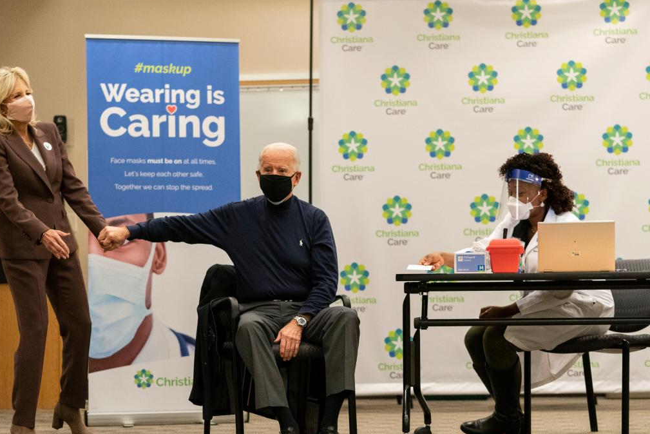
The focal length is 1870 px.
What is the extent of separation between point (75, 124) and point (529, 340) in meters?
5.67

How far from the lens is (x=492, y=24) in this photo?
35.5 ft

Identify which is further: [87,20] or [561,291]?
[87,20]

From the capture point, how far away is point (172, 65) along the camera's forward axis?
30.2 feet

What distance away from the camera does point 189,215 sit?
7764 millimetres

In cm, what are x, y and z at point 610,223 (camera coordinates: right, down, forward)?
(104, 2, 681)

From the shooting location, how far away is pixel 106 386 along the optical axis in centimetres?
907

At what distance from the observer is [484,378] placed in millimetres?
8208

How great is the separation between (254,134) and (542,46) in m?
2.52

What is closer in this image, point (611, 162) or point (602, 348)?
point (602, 348)

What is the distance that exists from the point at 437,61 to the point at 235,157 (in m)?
1.98

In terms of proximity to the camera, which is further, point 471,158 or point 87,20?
point 87,20

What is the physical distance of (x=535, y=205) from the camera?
8.00m

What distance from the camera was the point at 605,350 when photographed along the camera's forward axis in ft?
26.2

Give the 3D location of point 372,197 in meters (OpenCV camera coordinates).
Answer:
(0.27, -0.11, 10.72)

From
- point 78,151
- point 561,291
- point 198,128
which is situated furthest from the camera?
point 78,151

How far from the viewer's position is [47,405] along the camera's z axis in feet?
36.5

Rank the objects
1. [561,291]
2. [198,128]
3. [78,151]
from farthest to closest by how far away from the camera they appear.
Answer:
[78,151]
[198,128]
[561,291]

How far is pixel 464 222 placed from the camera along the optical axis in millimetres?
10784

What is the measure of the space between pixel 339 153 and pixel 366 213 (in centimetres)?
38

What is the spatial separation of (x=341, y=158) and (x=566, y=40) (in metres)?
1.47

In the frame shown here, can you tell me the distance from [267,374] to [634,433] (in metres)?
1.91

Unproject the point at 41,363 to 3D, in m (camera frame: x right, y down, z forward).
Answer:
(-1.15, 0.59, 7.56)
